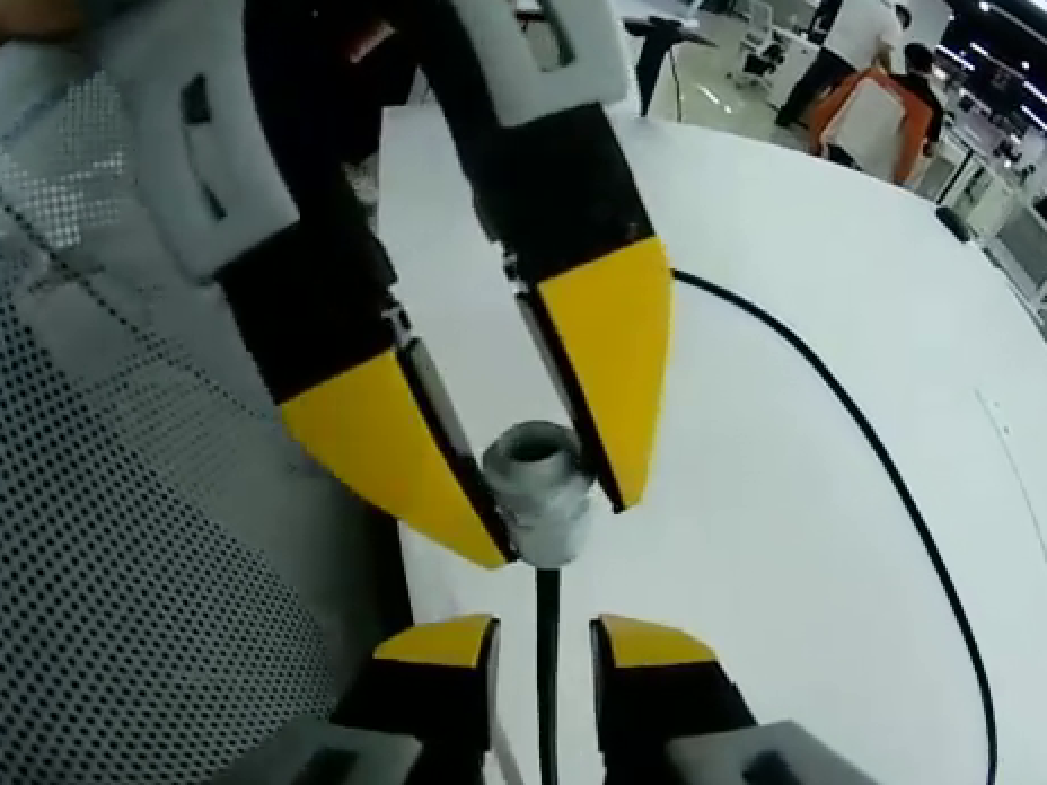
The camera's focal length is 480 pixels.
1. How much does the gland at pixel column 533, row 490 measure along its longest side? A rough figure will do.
3 cm or so.
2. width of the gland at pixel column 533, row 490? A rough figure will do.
Approximately 2 cm.
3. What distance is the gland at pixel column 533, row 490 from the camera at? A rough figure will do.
Roughly 8 cm from the viewpoint.
